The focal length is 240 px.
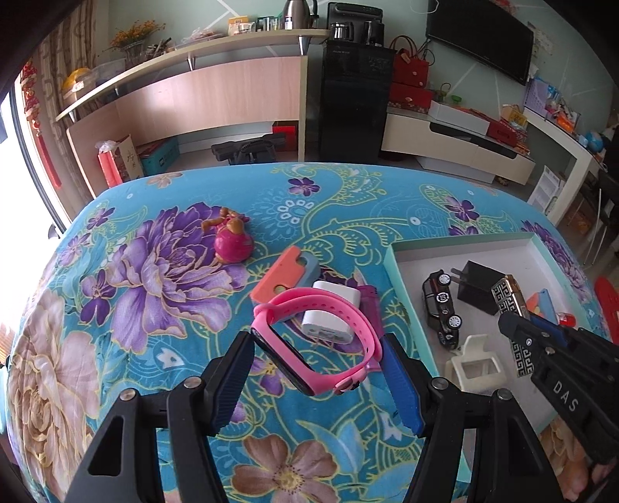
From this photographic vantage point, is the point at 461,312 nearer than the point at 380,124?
Yes

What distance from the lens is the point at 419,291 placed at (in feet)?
0.73

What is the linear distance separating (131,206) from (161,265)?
0.18 m

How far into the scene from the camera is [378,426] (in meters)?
0.15

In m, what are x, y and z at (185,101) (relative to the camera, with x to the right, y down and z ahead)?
(-0.742, -0.987, 0.955)

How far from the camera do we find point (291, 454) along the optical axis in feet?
0.44

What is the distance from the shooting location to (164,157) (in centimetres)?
119.1

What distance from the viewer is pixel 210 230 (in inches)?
10.64

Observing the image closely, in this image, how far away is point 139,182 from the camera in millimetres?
345

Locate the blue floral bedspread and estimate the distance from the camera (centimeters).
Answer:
(154,348), 17.4 centimeters

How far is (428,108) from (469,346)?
4.962 feet

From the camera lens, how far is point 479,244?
252 millimetres

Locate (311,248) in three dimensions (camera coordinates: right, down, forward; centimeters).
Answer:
(-0.3, -2.6, 25.5)

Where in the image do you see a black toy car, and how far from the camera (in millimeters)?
[443,307], 179 millimeters

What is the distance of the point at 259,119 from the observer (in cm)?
113.0

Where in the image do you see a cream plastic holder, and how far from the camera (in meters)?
[476,363], 0.154 meters

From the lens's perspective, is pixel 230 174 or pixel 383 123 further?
pixel 383 123

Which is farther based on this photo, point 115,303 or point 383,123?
point 383,123

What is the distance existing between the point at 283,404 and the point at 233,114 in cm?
143.0

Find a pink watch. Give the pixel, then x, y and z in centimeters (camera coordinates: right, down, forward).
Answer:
(315, 342), at (0.1, 5.9, 19.4)

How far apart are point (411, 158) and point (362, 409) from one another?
1607 mm
